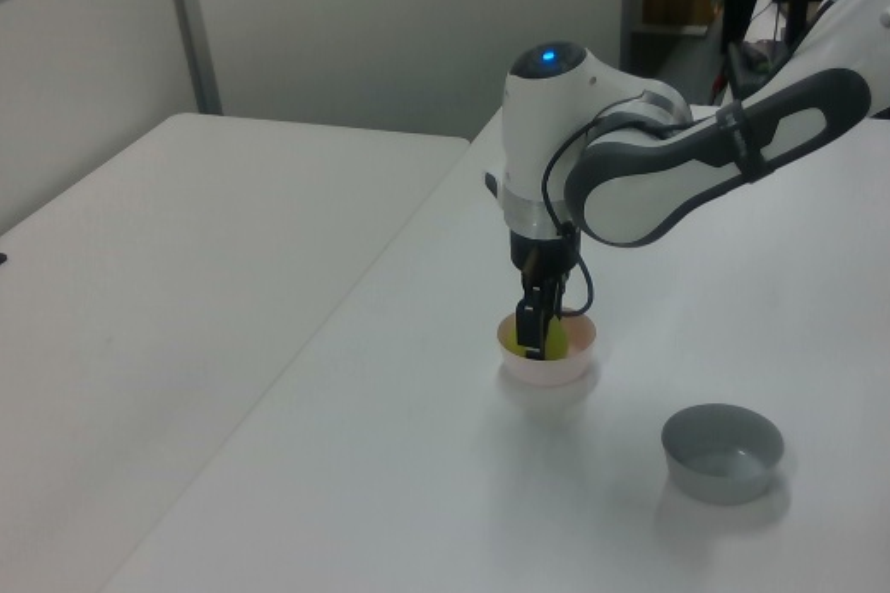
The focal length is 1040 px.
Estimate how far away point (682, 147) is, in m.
0.86
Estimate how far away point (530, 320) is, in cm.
109.0
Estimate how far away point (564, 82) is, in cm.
92.8
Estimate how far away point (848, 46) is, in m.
0.81
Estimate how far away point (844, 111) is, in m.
0.82
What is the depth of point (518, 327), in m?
1.10
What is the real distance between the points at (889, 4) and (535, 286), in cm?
43.0
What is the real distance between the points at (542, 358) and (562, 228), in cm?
18.0
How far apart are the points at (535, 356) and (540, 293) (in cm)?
8.7
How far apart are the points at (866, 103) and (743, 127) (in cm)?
9.5
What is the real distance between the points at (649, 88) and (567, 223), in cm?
15.1
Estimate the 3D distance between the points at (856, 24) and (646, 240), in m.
0.24
